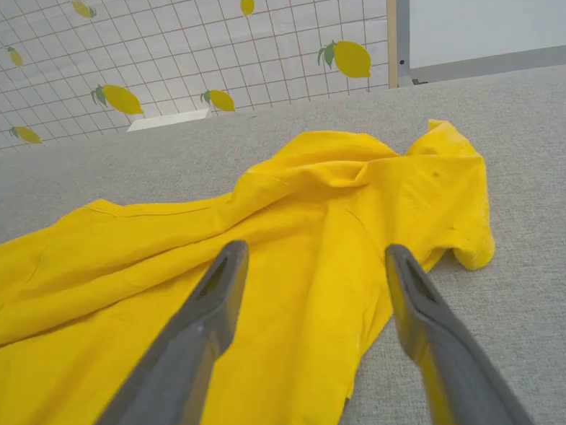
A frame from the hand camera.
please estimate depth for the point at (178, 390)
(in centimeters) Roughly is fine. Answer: 7 cm
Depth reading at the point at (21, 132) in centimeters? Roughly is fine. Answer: 105 cm
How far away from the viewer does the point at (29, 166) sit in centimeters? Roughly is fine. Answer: 41 cm
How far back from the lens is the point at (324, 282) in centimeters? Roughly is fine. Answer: 17 cm
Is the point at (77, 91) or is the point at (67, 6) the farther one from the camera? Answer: The point at (77, 91)
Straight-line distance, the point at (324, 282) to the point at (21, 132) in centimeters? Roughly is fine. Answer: 120 cm
